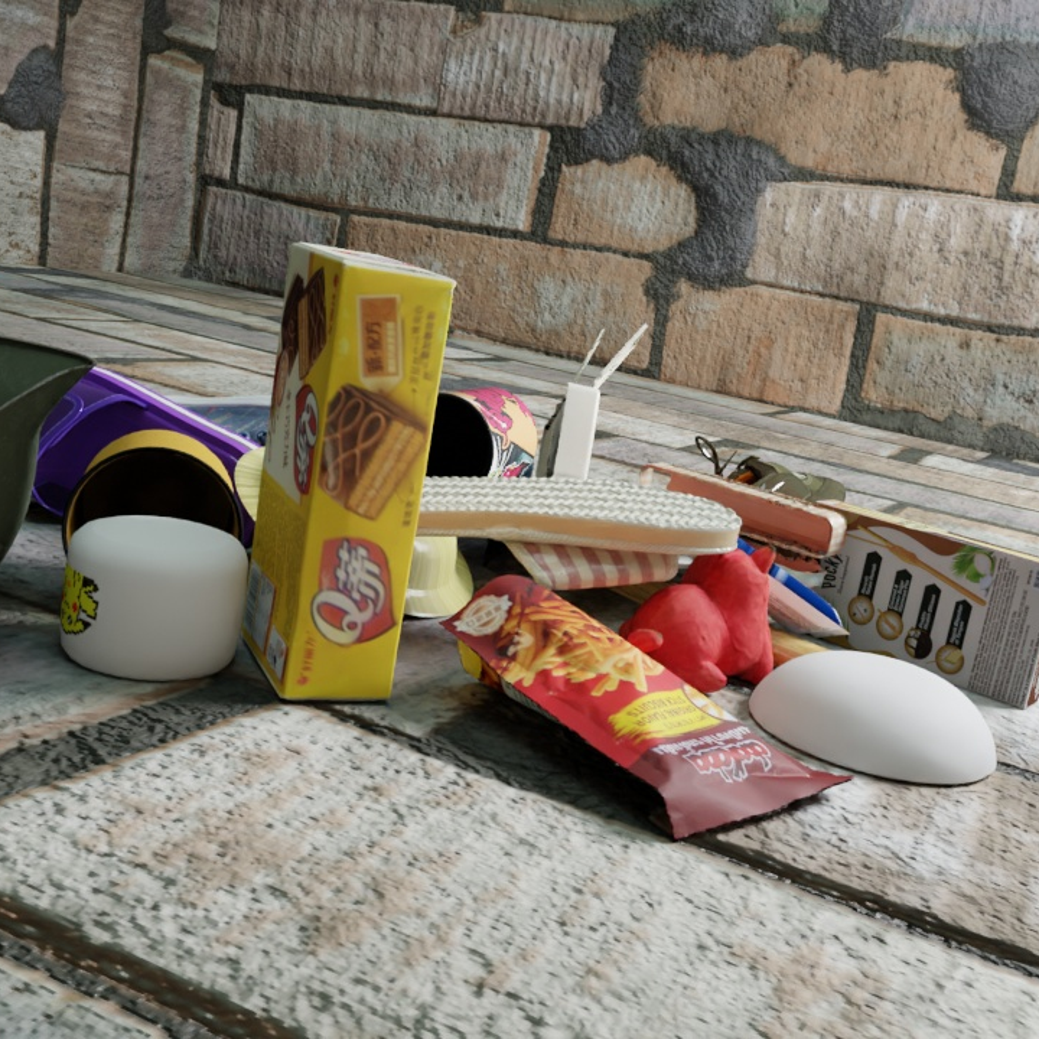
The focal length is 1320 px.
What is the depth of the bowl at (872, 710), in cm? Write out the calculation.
Endpoints: (753, 689), (996, 757)
Real size ≈ 15.3 cm
Size in the image = √((996 − 753)² + (757 − 689)²) = 252 px
Depth = focal length × real size / size in the image = 1320 × 15.3 / 252 = 80.1 cm
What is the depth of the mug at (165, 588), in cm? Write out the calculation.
Endpoints: (61, 601), (245, 600)
Real size ≈ 10.0 cm
Size in the image = √((245 − 61)² + (601 − 600)²) = 184 px
Depth = focal length × real size / size in the image = 1320 × 10.0 / 184 = 71.7 cm
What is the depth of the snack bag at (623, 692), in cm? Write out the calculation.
Endpoints: (455, 616), (772, 813)
Real size ≈ 20.2 cm
Size in the image = √((772 − 455)² + (813 − 616)²) = 373 px
Depth = focal length × real size / size in the image = 1320 × 20.2 / 373 = 71.5 cm
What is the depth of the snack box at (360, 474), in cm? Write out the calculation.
Endpoints: (375, 254), (314, 699)
Real size ≈ 24.3 cm
Size in the image = √((375 − 314)² + (699 − 254)²) = 449 px
Depth = focal length × real size / size in the image = 1320 × 24.3 / 449 = 71.4 cm
